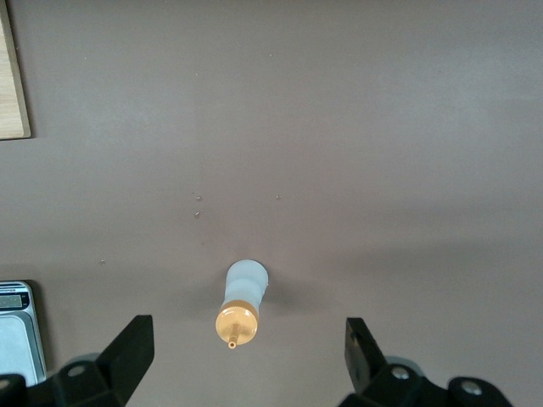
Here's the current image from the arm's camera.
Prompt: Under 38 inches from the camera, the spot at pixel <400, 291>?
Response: yes

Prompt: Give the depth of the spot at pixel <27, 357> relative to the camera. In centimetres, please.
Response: 56.1 centimetres

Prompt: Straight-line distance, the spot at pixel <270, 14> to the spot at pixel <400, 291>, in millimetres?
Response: 500 millimetres

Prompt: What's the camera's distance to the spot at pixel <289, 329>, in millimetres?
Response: 585 millimetres

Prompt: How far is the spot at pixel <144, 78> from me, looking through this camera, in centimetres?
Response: 51.5 centimetres

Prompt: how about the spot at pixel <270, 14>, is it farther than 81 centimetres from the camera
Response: no

